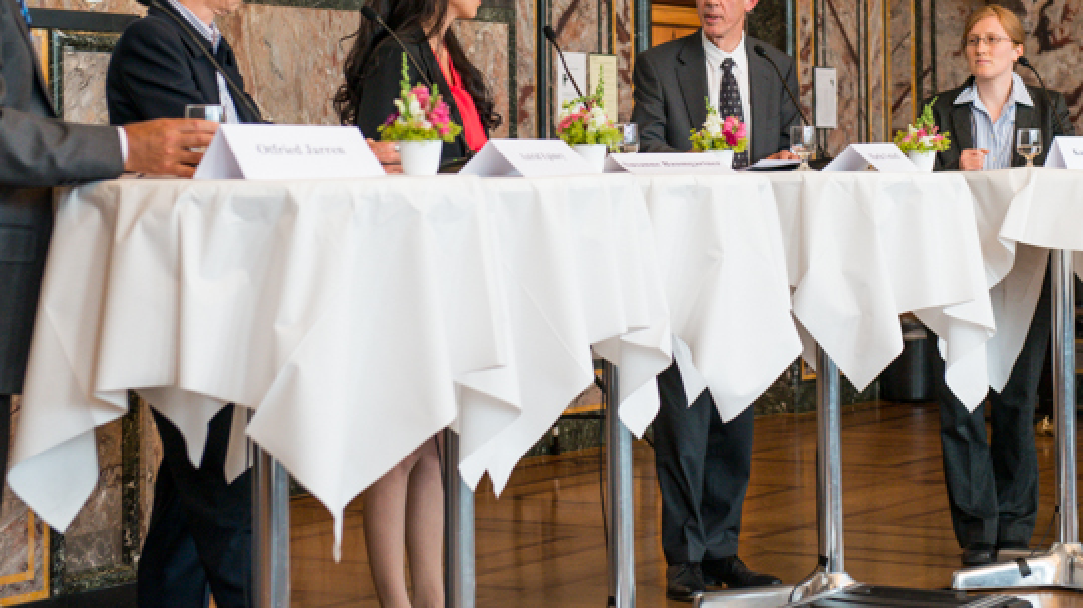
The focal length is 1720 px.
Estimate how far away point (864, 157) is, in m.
3.703
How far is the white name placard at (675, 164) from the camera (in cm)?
336.1
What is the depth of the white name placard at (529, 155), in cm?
286.5
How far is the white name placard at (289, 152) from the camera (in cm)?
251.4
